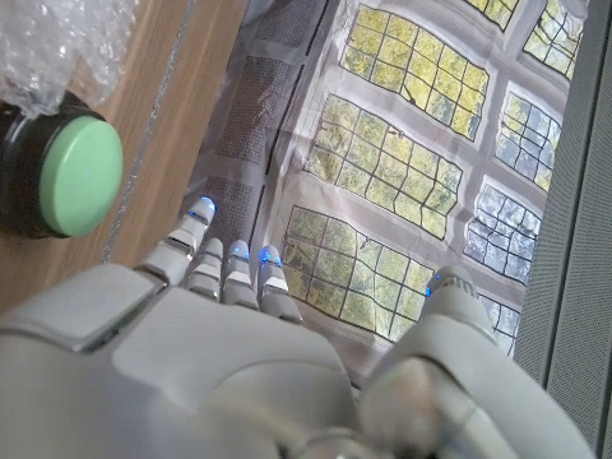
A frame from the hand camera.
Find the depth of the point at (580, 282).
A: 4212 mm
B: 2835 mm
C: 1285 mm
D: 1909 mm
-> C
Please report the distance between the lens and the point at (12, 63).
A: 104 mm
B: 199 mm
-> A
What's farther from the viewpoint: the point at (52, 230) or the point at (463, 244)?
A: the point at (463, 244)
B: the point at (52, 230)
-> A
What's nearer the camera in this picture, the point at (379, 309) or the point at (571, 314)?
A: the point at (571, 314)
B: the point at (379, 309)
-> B
